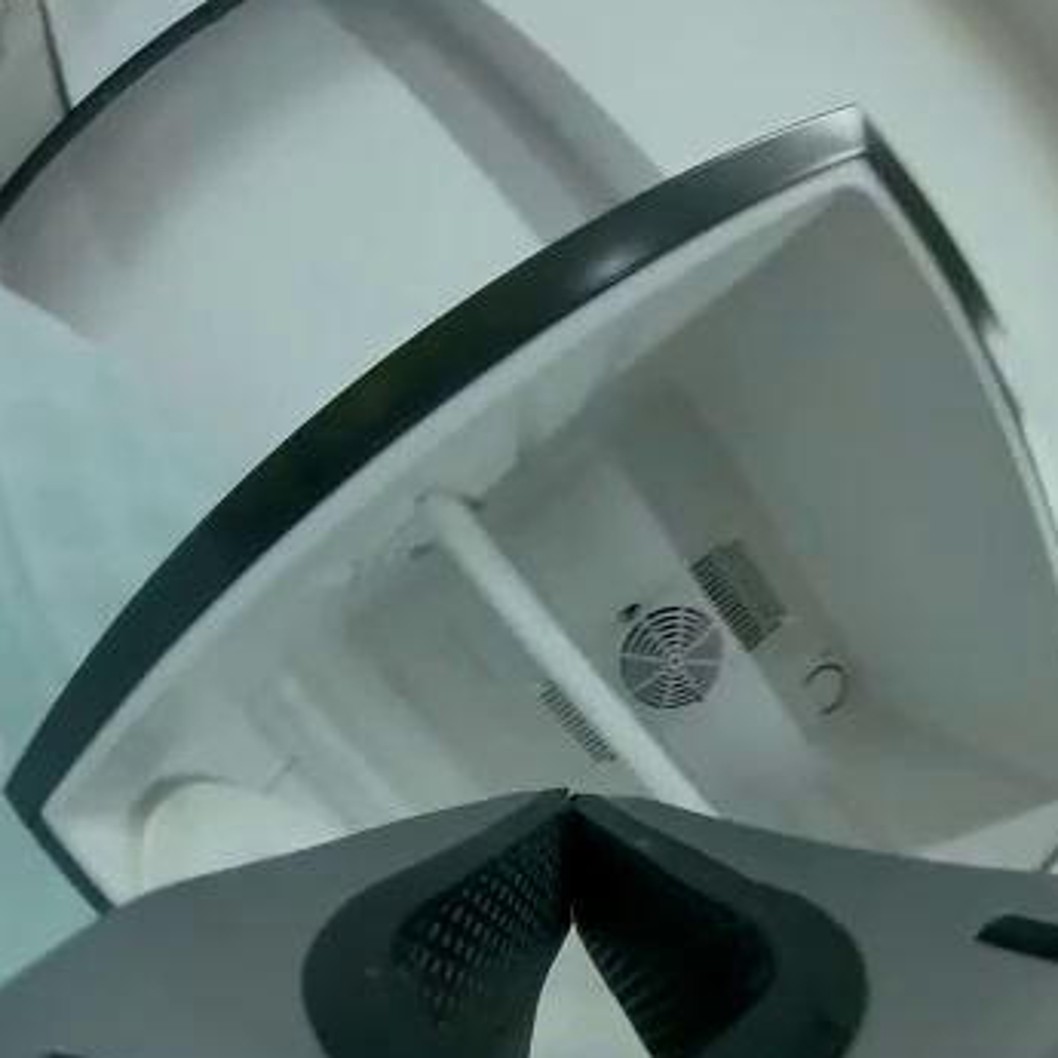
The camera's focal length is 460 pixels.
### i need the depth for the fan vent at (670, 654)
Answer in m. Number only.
0.333

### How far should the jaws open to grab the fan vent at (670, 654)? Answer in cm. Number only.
8.1

